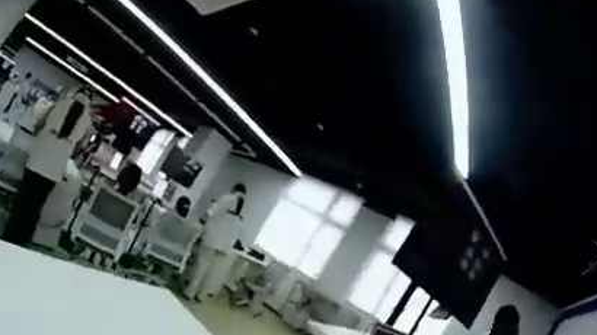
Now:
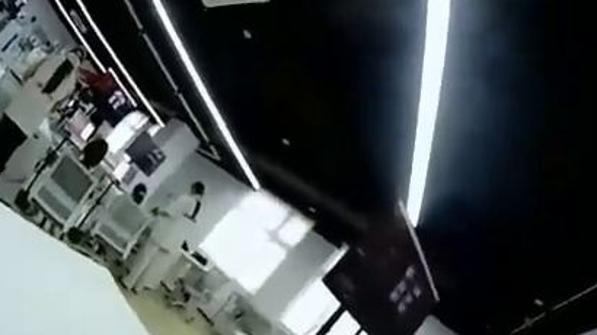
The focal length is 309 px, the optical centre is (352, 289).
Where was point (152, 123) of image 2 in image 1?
[179, 136]
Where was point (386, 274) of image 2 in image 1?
[451, 242]
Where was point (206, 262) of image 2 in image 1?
[263, 257]
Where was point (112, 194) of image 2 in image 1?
[156, 213]
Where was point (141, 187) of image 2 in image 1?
[184, 200]
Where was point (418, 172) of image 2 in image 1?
[458, 131]
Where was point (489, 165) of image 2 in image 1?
[527, 112]
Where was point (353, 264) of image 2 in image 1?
[418, 241]
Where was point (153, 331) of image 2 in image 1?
[224, 334]
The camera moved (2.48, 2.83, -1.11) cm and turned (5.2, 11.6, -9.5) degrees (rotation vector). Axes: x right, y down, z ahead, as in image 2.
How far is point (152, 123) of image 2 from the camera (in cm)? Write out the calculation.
Same point in image 1: (179, 136)
Lens distortion: too large to triangulate
Depth by eye: about 503.4 cm
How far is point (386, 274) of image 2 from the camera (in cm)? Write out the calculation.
Same point in image 1: (451, 242)
Lens distortion: small
Corrected for the turn = (451, 242) rotated by (-5.2, -11.6, 9.5) degrees = (389, 283)
Shift in y = 283 - 274 = 9 px, too small to triangulate
Depth by eye: about 99.7 cm
